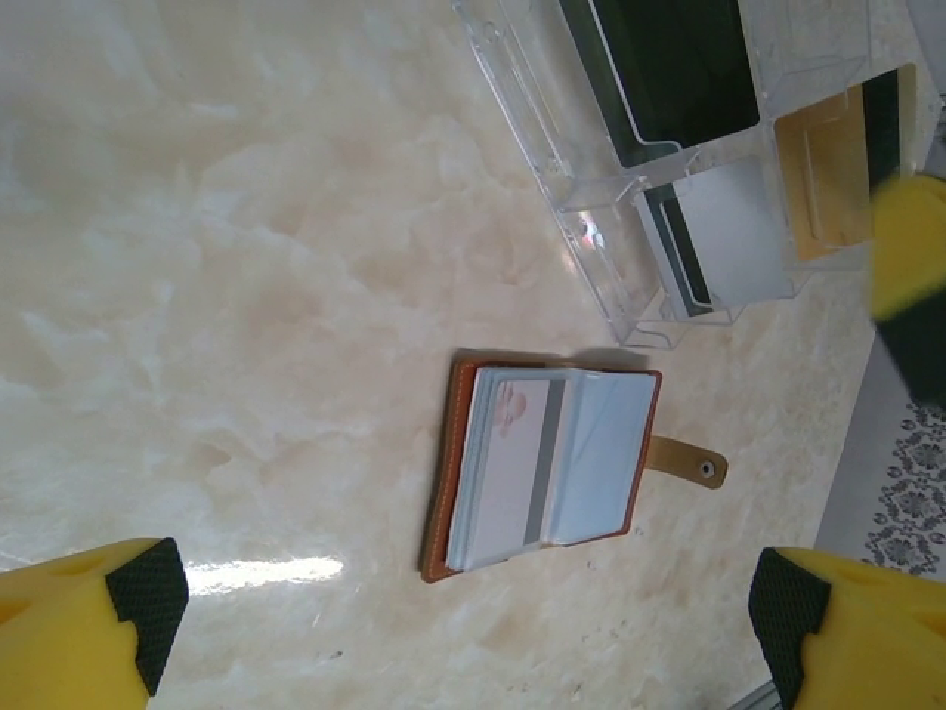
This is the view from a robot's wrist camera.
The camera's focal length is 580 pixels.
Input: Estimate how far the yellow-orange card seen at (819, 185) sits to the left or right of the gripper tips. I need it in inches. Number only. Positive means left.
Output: -6.5
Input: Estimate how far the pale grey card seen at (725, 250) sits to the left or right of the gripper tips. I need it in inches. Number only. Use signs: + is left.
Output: -5.0
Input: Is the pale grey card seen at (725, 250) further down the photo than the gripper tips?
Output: no
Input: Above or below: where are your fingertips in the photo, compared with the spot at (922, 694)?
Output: above
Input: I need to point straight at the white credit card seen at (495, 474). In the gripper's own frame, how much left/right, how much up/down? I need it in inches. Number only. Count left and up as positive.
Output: [-0.5, -3.7]
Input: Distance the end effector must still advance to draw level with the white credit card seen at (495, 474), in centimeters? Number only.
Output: 15.0
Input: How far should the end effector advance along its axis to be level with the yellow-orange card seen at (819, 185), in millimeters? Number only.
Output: 212
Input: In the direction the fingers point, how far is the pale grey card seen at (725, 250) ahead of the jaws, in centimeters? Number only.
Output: 21.1
